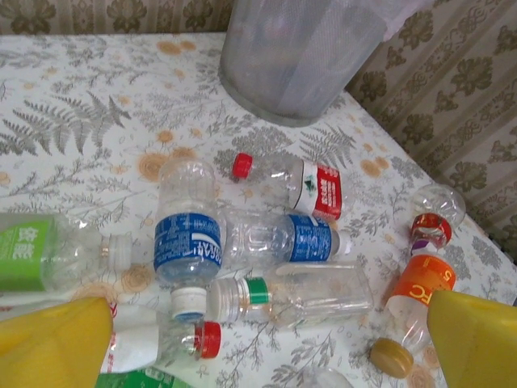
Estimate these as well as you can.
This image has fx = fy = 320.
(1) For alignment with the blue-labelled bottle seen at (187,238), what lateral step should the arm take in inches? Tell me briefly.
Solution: Estimate: 2.7 inches left.
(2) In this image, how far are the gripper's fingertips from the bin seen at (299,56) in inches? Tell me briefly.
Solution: 16.2 inches from the fingertips.
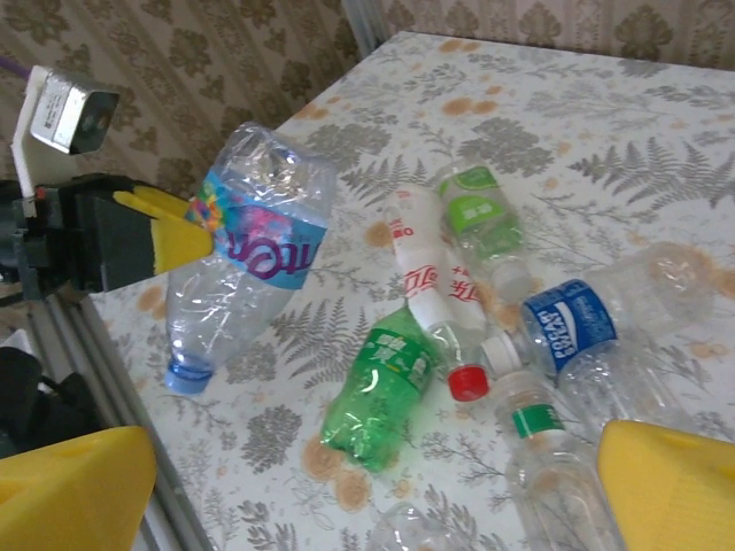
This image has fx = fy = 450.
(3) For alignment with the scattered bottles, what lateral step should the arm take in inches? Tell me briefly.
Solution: Estimate: 0.3 inches right.
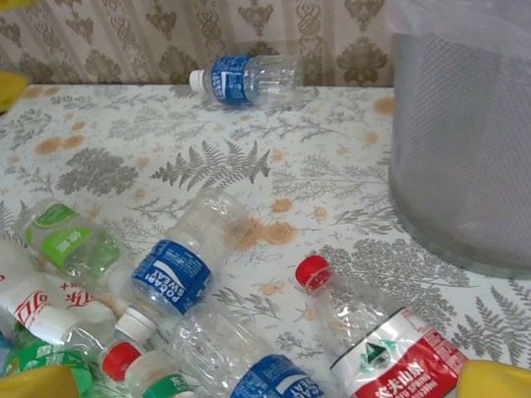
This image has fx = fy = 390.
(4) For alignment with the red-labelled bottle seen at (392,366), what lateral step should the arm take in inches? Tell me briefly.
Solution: Estimate: 3.8 inches right.
